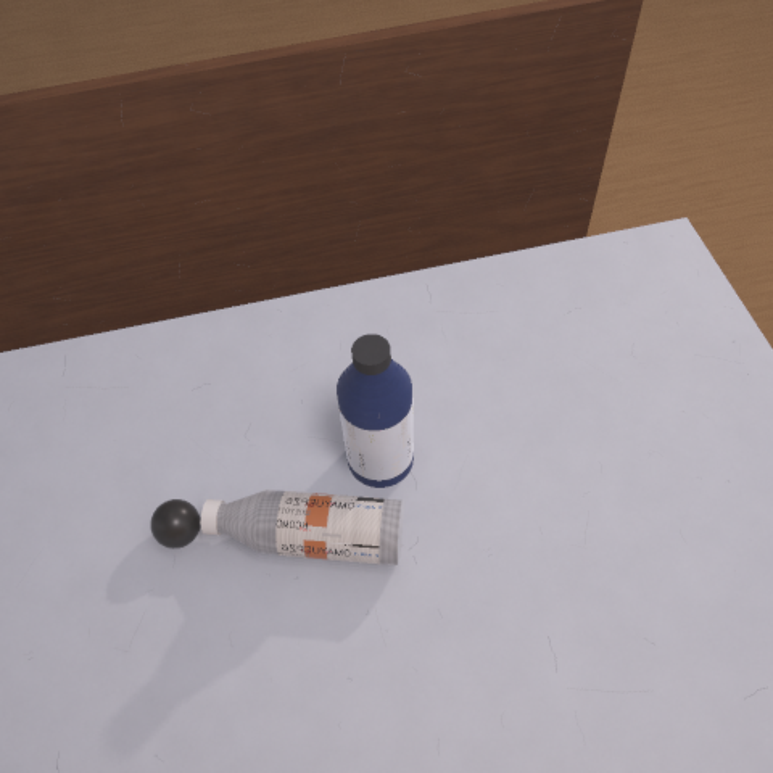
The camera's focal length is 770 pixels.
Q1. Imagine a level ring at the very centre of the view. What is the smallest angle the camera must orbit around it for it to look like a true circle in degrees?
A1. 35°.

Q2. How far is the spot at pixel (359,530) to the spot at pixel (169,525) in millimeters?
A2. 163 mm.

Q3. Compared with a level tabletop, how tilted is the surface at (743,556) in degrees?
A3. 0°.

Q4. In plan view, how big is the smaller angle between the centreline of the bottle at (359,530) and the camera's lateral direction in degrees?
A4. 6°.

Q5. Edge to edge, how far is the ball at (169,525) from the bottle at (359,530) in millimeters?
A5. 6 mm.

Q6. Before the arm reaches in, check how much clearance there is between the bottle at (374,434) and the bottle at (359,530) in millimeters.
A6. 26 mm.

